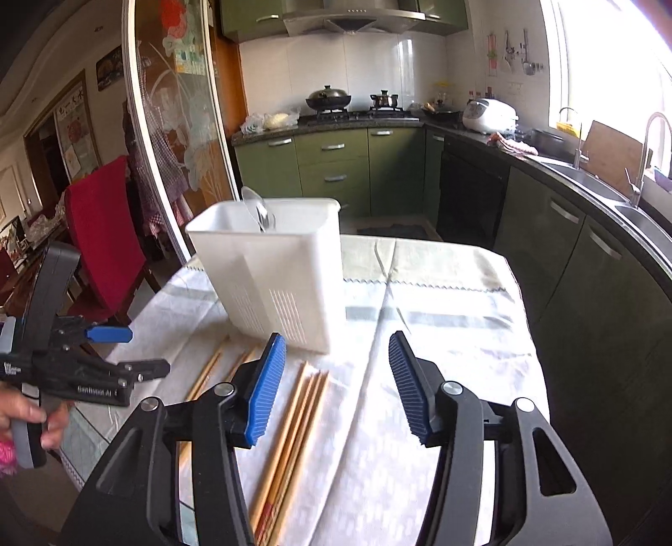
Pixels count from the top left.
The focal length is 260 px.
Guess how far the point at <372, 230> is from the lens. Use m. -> 1.82 m.
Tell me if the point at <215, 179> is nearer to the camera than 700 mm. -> no
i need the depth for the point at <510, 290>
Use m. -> 0.32 m.
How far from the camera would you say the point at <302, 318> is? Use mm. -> About 246 mm from the camera.
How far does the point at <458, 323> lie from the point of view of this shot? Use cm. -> Looks like 29 cm.
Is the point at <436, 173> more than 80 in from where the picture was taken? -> no
